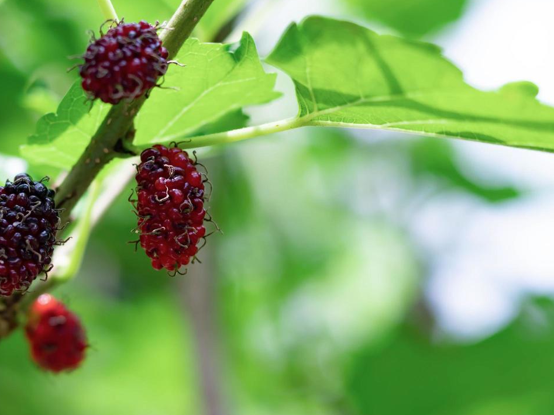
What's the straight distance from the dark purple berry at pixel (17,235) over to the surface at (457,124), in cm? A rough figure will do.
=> 8 centimetres
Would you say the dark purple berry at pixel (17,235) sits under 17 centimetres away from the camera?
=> no
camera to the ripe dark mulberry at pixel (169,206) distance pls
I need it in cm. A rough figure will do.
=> 22 centimetres
